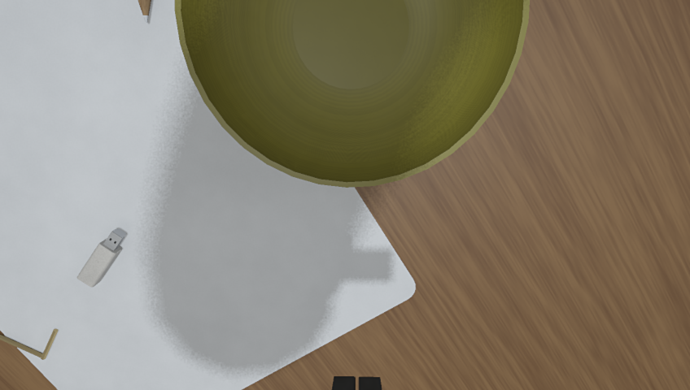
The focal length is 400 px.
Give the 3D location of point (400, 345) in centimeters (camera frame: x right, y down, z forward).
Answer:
(4.2, 11.3, 29.8)

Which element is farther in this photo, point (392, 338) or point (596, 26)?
point (392, 338)

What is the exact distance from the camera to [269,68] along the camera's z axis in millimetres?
237

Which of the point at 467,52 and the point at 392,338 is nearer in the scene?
the point at 467,52

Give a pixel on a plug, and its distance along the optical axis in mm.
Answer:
(102,258), 268 mm

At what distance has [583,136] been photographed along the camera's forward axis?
0.26 meters

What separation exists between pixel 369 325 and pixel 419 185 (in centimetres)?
11.1

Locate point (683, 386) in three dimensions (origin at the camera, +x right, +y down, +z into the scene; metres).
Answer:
(0.261, 0.148, 0.306)

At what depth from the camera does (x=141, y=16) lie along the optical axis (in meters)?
0.24

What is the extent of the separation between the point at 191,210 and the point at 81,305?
11.4cm

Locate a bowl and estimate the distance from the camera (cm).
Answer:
[351, 79], 24.3 cm

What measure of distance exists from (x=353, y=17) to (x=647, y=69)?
0.18 meters

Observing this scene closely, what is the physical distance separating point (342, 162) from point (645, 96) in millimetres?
196

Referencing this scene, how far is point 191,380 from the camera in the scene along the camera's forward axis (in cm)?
30.7

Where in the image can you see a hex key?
[30, 349]

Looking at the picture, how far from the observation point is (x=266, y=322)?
0.29m

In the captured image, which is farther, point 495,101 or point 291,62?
point 291,62

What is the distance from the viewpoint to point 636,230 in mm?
273

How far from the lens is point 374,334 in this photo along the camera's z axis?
11.63 inches

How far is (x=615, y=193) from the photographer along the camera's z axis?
0.27m
